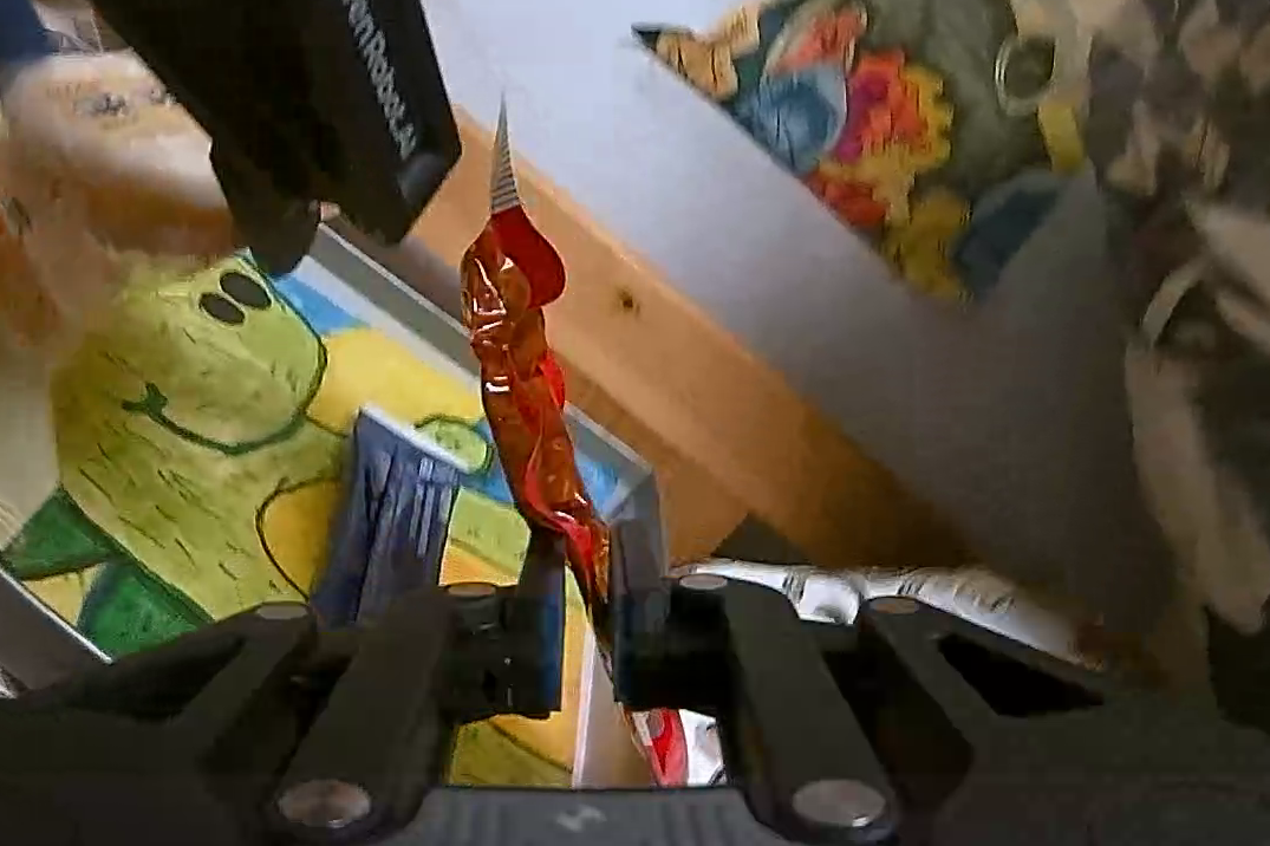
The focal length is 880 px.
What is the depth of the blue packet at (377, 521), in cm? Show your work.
Real span ≈ 3.5 cm
Edge pixels: (338, 511), (447, 539)
Apparent span = sqrt((447 - 338)^2 + (539 - 511)^2) = 113 px
Depth = focal length * real span / apparent span = 880 * 3.5 / 113 = 27.3 cm
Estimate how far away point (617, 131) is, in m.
0.431
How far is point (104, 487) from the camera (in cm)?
20.2
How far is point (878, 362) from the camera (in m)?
0.450
